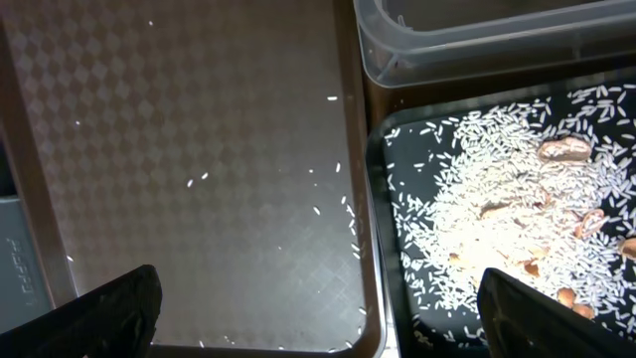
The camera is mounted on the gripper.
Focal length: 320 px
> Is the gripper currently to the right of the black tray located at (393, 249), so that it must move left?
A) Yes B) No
B
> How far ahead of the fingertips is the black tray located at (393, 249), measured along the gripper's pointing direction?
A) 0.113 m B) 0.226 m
A
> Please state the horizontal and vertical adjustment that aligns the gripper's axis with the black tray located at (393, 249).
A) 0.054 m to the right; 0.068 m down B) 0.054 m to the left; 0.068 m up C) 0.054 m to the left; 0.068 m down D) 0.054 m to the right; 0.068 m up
A
